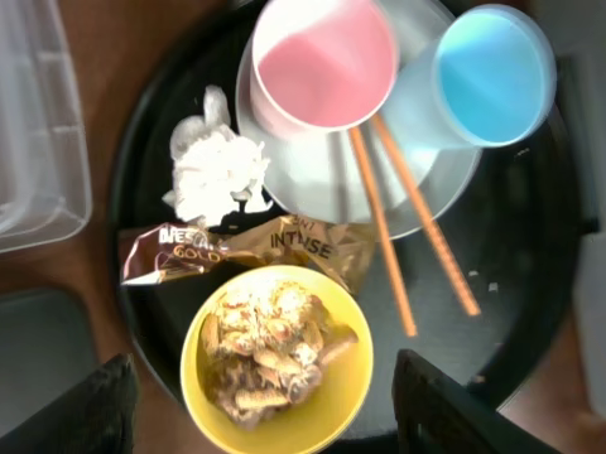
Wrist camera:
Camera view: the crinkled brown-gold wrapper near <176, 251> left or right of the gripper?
Left.
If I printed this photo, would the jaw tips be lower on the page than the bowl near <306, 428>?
No.
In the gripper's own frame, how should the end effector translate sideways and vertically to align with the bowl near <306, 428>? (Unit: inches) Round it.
To line the gripper up with the bowl near <306, 428> in its own frame, it should move 1 inch to the right and 6 inches down.
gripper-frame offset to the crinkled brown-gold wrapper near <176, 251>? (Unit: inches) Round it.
It's 2 inches to the left, 2 inches down and 6 inches forward in the gripper's frame.
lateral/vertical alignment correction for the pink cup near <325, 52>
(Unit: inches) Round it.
Right by 1 inch, up by 2 inches.
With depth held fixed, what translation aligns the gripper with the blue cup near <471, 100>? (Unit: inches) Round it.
Right by 5 inches, up by 1 inch.
